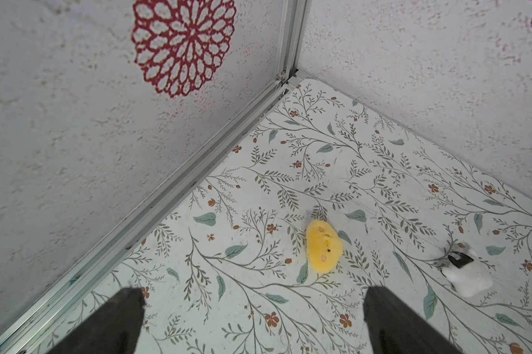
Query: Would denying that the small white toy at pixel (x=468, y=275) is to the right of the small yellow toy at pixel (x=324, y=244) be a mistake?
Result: yes
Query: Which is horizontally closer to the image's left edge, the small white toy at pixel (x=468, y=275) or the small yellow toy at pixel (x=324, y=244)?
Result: the small yellow toy
